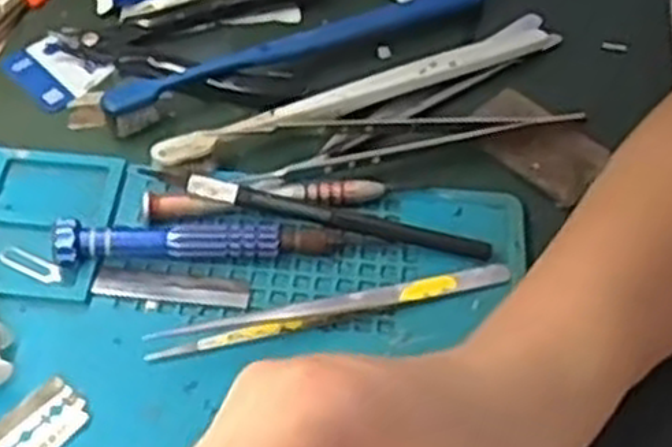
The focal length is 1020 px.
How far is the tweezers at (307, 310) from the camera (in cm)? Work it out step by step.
Edge pixels: (147, 354), (511, 276)
Physical span parallel to the image plane: about 13.4 cm
Apparent span = sqrt((511 - 147)^2 + (354 - 276)^2) = 372 px
Distance = focal length * physical span / apparent span = 1020 * 13.4 / 372 = 36.7 cm
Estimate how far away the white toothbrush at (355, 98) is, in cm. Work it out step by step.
Edge pixels: (154, 166), (543, 29)
Physical span parallel to the image plane: about 17.7 cm
Apparent span = sqrt((543 - 154)^2 + (166 - 29)^2) = 412 px
Distance = focal length * physical span / apparent span = 1020 * 17.7 / 412 = 43.8 cm
